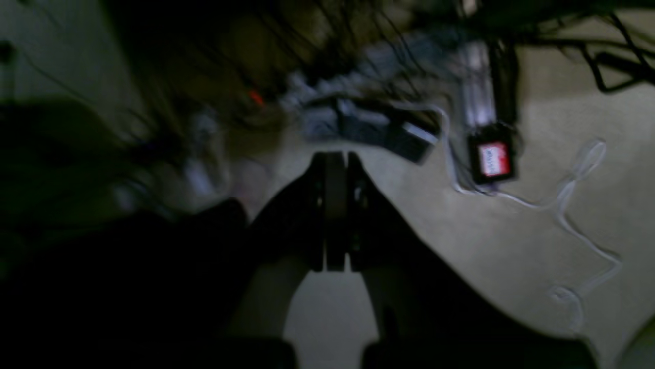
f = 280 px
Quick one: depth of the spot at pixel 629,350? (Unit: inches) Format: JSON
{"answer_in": 32.9}

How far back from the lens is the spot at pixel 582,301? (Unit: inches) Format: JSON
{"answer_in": 33.1}

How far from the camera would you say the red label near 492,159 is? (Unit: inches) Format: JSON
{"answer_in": 26.7}

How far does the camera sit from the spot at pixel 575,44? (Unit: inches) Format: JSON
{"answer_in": 26.0}

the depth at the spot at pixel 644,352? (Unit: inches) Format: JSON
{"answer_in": 31.2}

